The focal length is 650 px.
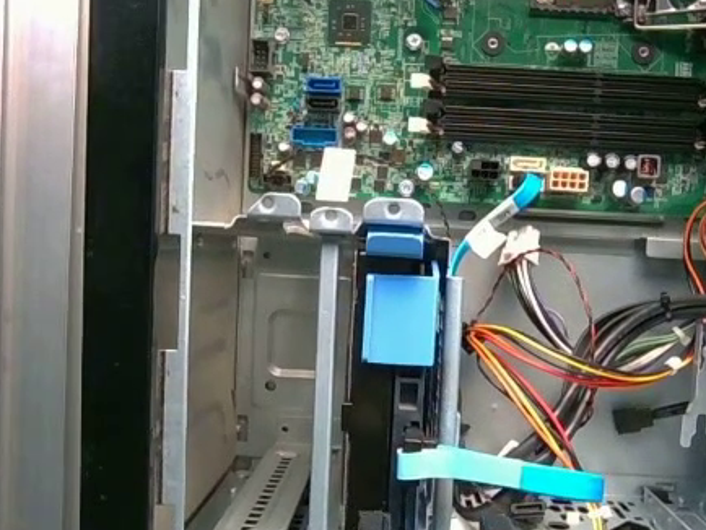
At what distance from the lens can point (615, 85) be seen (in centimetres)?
31.5

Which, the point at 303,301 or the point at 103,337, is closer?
the point at 103,337

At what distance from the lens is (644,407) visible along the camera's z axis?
1.097 feet

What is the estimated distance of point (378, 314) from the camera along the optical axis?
0.617 ft

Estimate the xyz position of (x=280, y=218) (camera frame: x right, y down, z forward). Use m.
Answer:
(-0.021, -0.014, 0.194)

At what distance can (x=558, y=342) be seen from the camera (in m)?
0.30

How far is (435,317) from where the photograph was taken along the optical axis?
7.40 inches

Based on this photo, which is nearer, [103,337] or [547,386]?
[103,337]

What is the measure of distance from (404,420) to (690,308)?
0.16 m

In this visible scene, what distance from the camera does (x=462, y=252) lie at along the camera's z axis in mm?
277

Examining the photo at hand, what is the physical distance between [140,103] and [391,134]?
0.17 m

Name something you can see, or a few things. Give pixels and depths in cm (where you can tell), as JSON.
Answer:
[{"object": "green motherboard", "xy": [524, 41], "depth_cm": 32.3}, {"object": "flat light-blue data cable", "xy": [500, 467]}, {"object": "disk", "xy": [397, 321], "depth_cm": 18.8}, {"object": "ribbed metal table", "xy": [5, 303], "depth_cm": 36.7}, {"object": "grey metal drive cage", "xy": [282, 384], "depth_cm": 34.9}, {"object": "open black computer case", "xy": [130, 220], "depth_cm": 17.6}]

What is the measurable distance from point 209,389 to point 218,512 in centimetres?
5.3

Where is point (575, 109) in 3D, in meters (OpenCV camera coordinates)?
(0.112, -0.078, 0.319)

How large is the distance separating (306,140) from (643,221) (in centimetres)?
18.0

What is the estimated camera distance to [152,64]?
17.4 cm

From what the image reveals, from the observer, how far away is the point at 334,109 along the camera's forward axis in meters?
0.32
